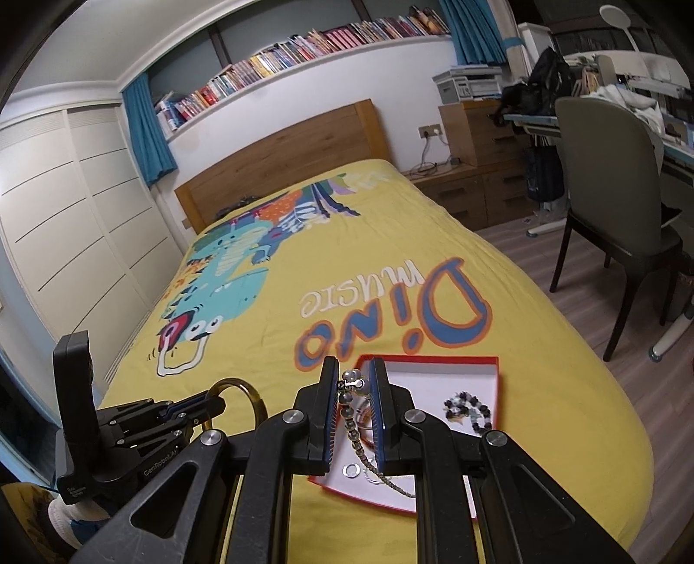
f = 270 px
1. The spot at pixel (156, 387) and the spot at pixel (525, 390): which is further from the camera?
The spot at pixel (156, 387).
2. From where this photo was taken, how far away is the spot at pixel (450, 224)? (in inches)
~28.9 inches.
3. With the spot at pixel (174, 406) as zero, what's the depth of the spot at pixel (398, 269)? (in inches)
~16.5 inches.
4. The spot at pixel (397, 256) — depth? (in inches)
~25.8 inches.
